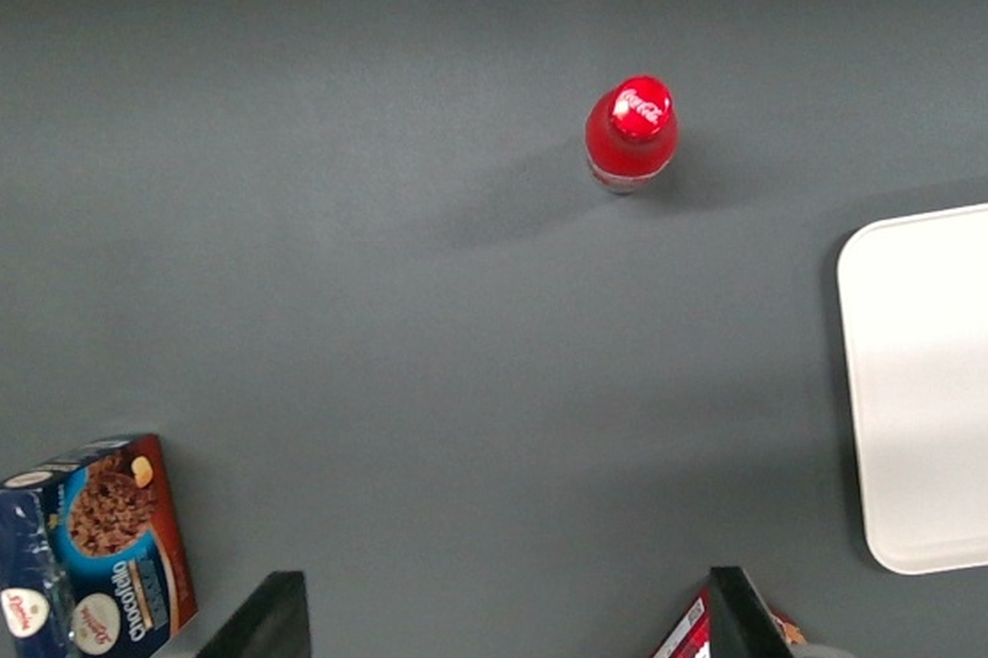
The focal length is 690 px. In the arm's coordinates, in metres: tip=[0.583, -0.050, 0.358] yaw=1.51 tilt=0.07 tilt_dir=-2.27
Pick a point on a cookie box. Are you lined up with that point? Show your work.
Cookie box: at (84, 566)
Spot straight below the gripper: (559, 358)
Gap right in the picture ~ -0.318 m
Gap up in the picture ~ -0.126 m
Picture right, in the arm's axes = (cos(yaw), sin(yaw)) = (cos(1.51), sin(1.51)) = (0.061, 0.998)
Picture up, in the arm's axes = (-sin(yaw), cos(yaw)) = (-0.998, 0.061)
Move = gap right * picture right + gap up * picture up = -0.318 * (0.061, 0.998) + (-0.126) * (-0.998, 0.061) = (0.106, -0.325) m
Target = tip + move = (0.583, -0.050) + (0.106, -0.325) = (0.689, -0.375) m
Distance to move = sqrt(0.106**2 + (-0.325)**2) = 0.342 m
Lined up (within 0.02 m)? 0.342 >= 0.02, so no
